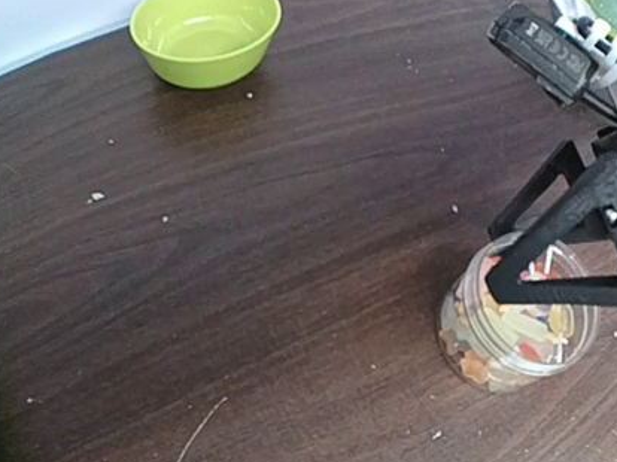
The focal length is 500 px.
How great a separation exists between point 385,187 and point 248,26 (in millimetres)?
179

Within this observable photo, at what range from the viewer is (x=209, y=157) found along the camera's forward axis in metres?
0.353

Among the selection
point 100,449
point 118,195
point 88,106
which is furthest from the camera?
point 88,106

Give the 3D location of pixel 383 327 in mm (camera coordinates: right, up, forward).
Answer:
(46, -59, 301)

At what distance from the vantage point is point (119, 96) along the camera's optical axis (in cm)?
37.8

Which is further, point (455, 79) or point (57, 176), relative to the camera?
point (455, 79)

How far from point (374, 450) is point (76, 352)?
0.187 m

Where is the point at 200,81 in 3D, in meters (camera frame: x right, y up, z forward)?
(-0.081, 0.111, 0.357)

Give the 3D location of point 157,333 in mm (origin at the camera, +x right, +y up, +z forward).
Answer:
(-92, -59, 288)

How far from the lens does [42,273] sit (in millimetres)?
301

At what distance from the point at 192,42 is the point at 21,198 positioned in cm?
18.2

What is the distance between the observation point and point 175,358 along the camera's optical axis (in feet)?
0.925

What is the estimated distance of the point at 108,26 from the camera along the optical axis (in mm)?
421

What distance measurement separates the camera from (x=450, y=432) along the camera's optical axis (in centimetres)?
27.1

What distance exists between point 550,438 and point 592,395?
46 mm

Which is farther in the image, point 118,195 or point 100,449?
point 118,195

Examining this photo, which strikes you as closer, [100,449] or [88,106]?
[100,449]

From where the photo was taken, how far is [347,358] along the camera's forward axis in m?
0.290

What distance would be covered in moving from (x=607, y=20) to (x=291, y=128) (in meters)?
0.425

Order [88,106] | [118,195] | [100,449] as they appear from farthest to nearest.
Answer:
1. [88,106]
2. [118,195]
3. [100,449]

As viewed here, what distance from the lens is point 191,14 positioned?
1.284ft

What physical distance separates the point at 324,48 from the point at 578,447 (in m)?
0.370

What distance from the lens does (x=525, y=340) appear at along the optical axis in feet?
0.821
